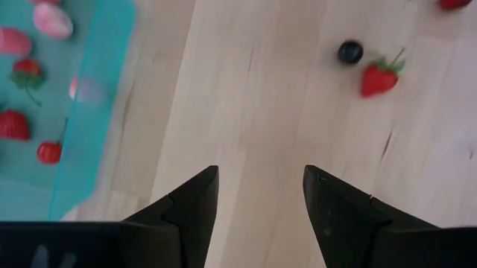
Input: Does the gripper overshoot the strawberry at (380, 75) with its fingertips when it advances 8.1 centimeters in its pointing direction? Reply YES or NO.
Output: NO
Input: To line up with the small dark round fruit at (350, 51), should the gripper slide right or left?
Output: right
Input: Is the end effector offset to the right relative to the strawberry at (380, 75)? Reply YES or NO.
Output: NO
